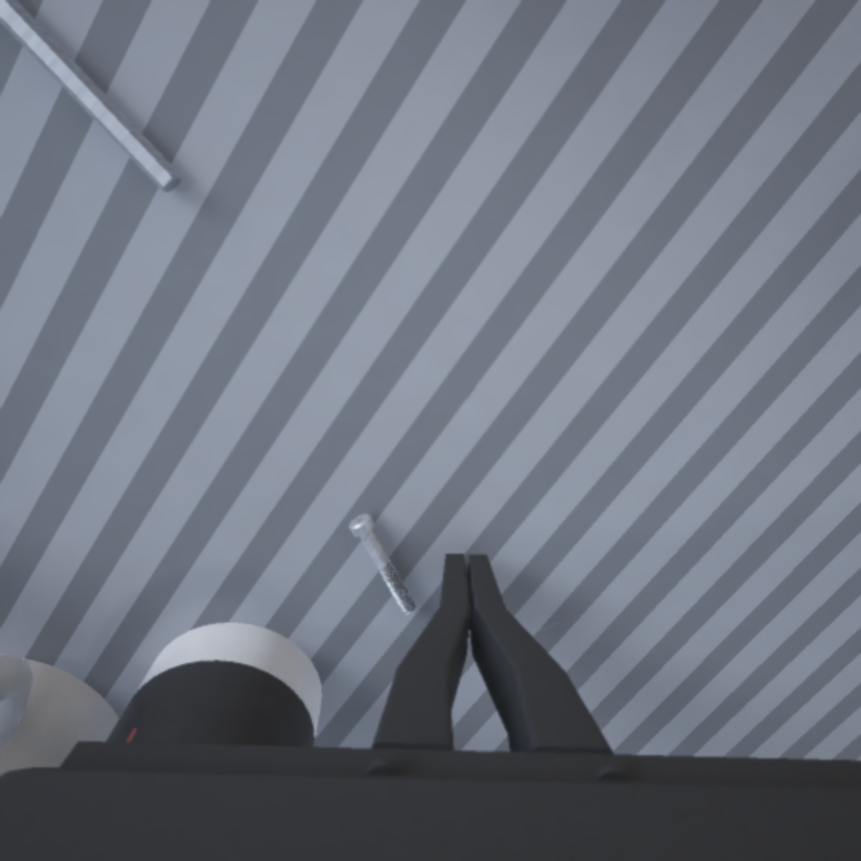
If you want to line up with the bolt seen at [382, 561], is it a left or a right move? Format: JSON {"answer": "left"}
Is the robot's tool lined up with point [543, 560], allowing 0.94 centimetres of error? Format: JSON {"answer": false}
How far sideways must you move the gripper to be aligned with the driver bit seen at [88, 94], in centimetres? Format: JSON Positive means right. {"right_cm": -7.9}
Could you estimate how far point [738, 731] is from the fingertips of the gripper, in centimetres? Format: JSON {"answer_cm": 11.3}
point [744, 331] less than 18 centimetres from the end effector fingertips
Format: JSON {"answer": true}
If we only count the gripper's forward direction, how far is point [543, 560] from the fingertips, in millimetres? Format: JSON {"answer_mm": 6}
